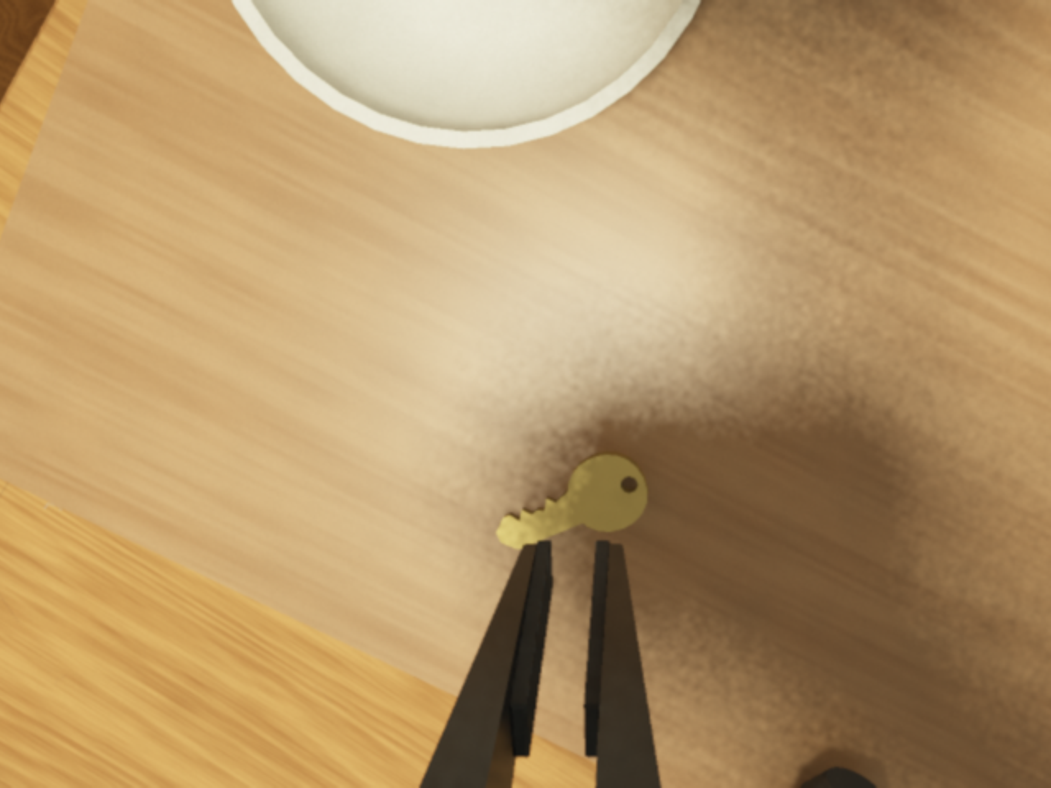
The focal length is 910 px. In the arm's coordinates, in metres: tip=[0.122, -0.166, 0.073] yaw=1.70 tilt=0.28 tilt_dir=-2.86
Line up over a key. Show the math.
Key: at (583, 503)
Spot straight below the gripper: (605, 462)
Error right in the image ≈ -0.005 m
Error up in the image ≈ -0.009 m
Image right, in the arm's axes = (cos(yaw), sin(yaw)) = (cos(1.70), sin(1.70)) = (-0.129, 0.992)
Image up, in the arm's axes = (-sin(yaw), cos(yaw)) = (-0.992, -0.129)
Move = error right × image right + error up × image up = -0.005 × (-0.129, 0.992) + (-0.009) × (-0.992, -0.129) = (0.010, -0.004) m
Target = tip + move = (0.122, -0.166) + (0.010, -0.004) = (0.132, -0.170) m
Length of the move = √(0.010² + (-0.004)²) = 0.011 m
Lined up before the move (within 0.02 m)? 0.011 < 0.02, so yes
